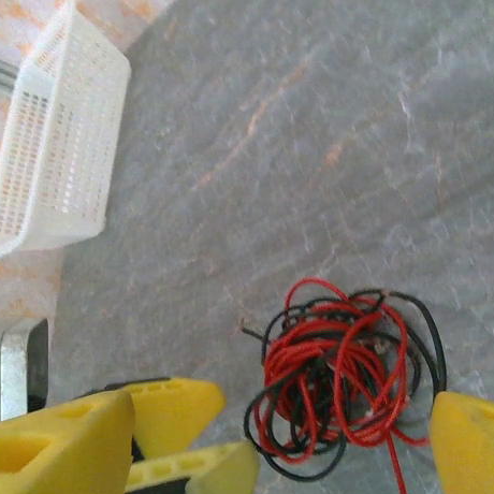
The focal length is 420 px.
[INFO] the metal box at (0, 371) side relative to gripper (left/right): Left.
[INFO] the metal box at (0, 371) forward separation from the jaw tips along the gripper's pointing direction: 2.4 in.
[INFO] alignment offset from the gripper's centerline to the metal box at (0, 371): Left 4.4 in, down 1.7 in.
